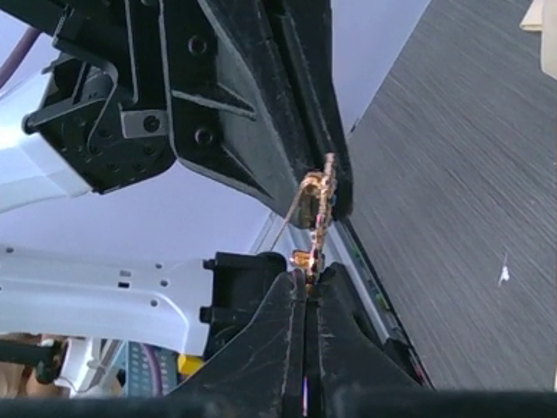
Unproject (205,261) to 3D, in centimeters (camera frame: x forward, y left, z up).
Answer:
(50.2, 5.8, -4.2)

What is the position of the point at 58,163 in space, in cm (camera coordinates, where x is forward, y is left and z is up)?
(34.1, 11.7, 2.4)

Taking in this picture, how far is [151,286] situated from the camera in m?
0.475

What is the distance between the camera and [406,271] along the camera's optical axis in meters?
0.533

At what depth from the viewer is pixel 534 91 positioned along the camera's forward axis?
45.7 centimetres

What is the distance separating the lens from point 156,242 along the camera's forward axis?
0.806 meters

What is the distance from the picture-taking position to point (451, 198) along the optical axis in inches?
19.99

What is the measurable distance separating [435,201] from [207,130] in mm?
355

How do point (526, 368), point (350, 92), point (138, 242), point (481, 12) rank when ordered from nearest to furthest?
point (526, 368) → point (481, 12) → point (350, 92) → point (138, 242)

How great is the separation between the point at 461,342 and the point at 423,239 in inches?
4.26

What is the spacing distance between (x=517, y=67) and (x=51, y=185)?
1.168 ft

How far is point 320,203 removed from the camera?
0.498 feet

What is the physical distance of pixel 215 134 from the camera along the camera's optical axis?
213 millimetres

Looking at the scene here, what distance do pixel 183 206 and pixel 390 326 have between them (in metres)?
0.358

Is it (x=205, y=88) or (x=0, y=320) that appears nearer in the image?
(x=205, y=88)

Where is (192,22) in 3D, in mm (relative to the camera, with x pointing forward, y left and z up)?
(203, 27, 60)

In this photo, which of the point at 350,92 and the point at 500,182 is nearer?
the point at 500,182

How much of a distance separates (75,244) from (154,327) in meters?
0.346

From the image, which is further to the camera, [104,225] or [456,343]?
[104,225]

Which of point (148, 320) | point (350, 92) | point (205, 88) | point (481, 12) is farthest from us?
point (350, 92)

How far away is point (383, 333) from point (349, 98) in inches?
12.68

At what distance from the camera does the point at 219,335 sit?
1.554ft

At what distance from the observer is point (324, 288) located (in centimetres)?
13.1
